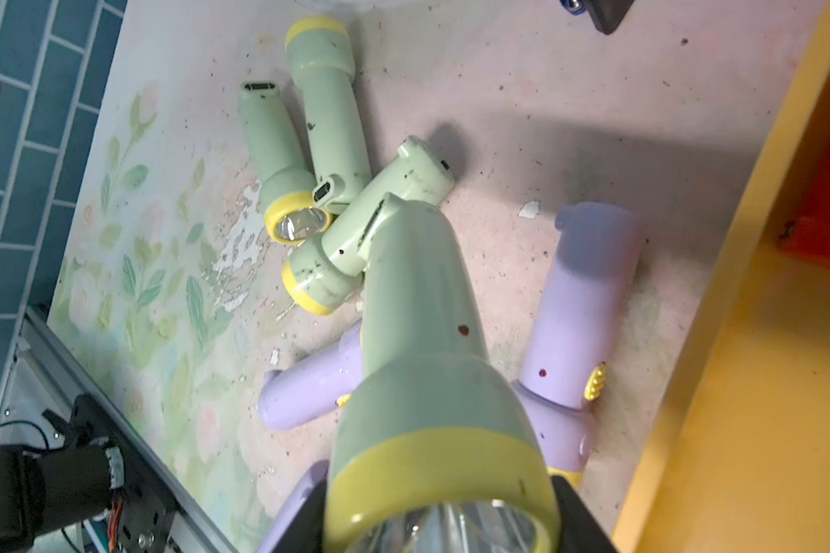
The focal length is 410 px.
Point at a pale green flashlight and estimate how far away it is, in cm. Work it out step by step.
Position in the image: (321, 62)
Edge pixels: (312, 17), (348, 205)
Span in pixels = sqrt((348 - 312)**2 + (205 - 17)**2) = 191 px
Physical span ~ 12.4 cm
Depth = focal length * physical span / span in pixels = 410 * 12.4 / 191 = 26.6 cm
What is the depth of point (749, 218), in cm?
12.8
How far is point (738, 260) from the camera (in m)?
0.128
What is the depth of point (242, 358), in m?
0.347
